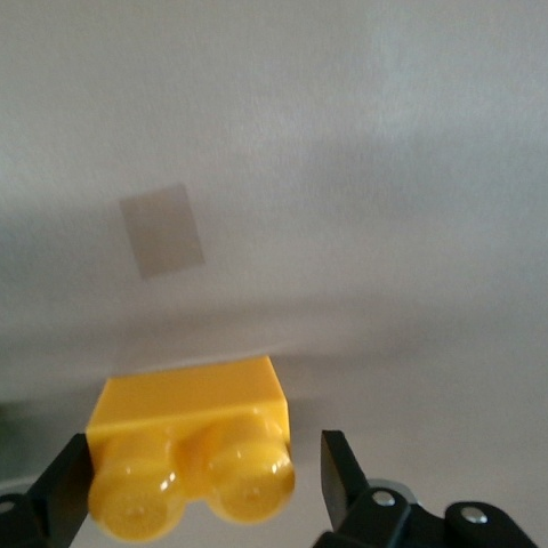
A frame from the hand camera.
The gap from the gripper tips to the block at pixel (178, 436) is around 1.2 in.
